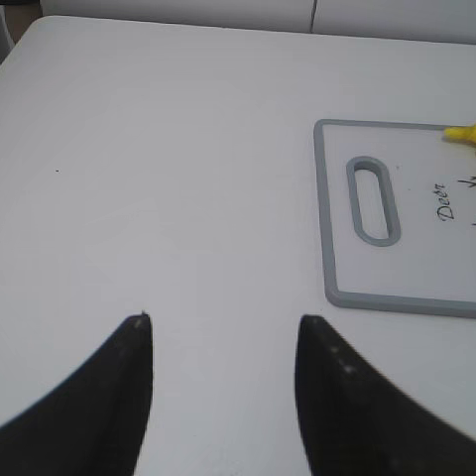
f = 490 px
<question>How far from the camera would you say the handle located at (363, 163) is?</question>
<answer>The handle located at (363, 163) sits about 486 mm away.</answer>
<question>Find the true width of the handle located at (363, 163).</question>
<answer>Around 40 mm, I'd say.</answer>
